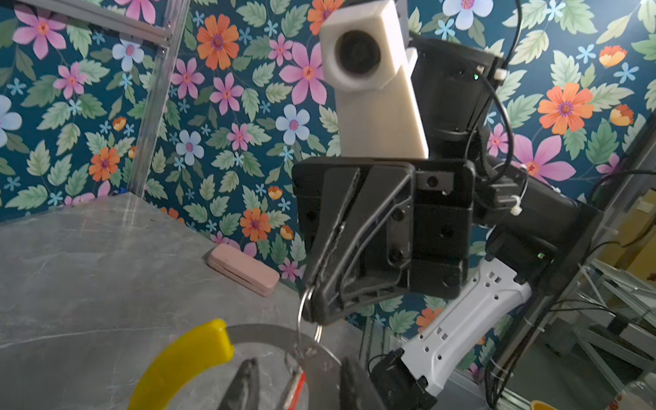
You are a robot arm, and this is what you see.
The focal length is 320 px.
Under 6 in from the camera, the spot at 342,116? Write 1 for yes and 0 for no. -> 0
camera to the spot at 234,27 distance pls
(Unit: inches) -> 29.5
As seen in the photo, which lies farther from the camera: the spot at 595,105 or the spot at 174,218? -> spot at 174,218
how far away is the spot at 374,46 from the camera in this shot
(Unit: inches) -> 5.8
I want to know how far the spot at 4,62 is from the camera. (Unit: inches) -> 19.2
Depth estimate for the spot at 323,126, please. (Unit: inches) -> 29.9
